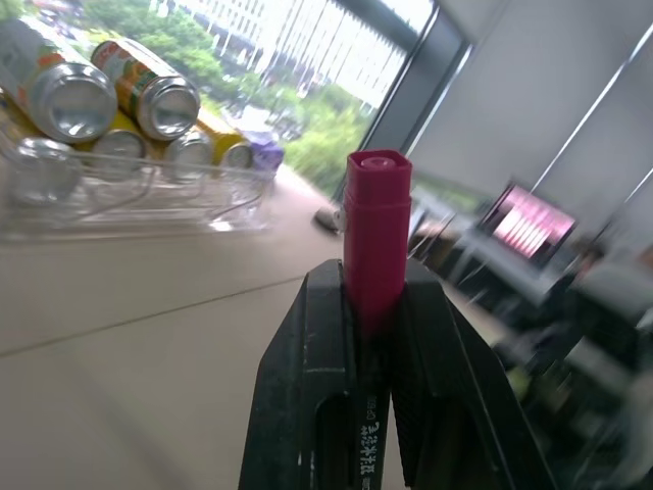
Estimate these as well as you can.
Which would the camera see as farther away: the spot at x=84, y=211 or the cap at x=377, y=235?
the spot at x=84, y=211
Going by depth from the camera, is the spot at x=405, y=352 the nearer one relative to the spot at x=62, y=88? Yes or no?
yes
I need the depth offset of the spot at x=146, y=303 relative to the spot at x=429, y=319, please.
23.7 centimetres
Find the depth of the spot at x=475, y=337.
6.8 centimetres
How far from the camera would you say the spot at x=139, y=55 is?
36.2 centimetres
what's the real distance the cap at x=377, y=235 to the spot at x=139, y=55
38.4 centimetres
